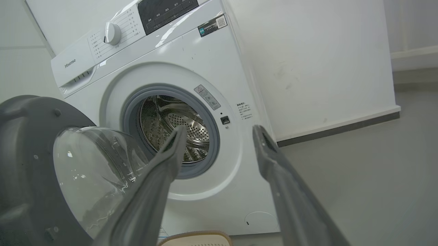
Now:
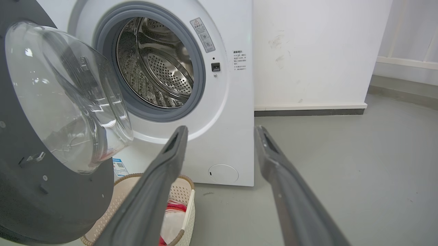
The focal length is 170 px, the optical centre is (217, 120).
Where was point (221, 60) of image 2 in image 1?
[229, 114]
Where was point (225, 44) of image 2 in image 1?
[228, 101]
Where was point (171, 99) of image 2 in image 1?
[195, 150]
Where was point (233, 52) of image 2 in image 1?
[237, 105]
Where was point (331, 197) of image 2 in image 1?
[391, 226]
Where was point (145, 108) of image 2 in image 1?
hidden
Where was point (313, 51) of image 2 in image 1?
[321, 71]
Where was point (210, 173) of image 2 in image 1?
[247, 223]
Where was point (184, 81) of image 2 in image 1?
[203, 130]
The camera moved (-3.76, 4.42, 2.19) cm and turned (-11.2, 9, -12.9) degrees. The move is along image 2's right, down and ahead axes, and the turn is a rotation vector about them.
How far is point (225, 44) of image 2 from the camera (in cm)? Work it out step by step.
Match in image 1: (228, 101)
Lens distortion: small
Without the rotation = (228, 101) rotated by (11.2, -9, 12.9) degrees = (209, 66)
Parallax in y = 66 - 44 = 22 px
Pixels from centre = 66 - 120 = -54 px
Depth = (focal length × move down - pixels from centre × move ahead) / parallax = (170 × 4.42 - (-54) × 2.19) / 22 = (751.4 - (-118.26)) / 22 = 869.66 / 22 = 39.5 cm
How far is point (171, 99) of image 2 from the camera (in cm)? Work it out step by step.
Match in image 1: (195, 150)
Lens distortion: small
Without the rotation = (195, 150) rotated by (11.2, -9, 12.9) degrees = (165, 108)
Parallax in y = 108 - 99 = 9 px, too small to triangulate
Estimated depth ≈ 90.5 cm
